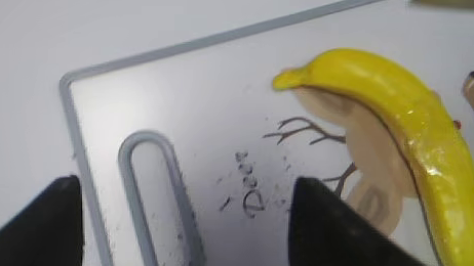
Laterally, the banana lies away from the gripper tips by 6.1in to the right.
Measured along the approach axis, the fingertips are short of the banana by 7.4in.
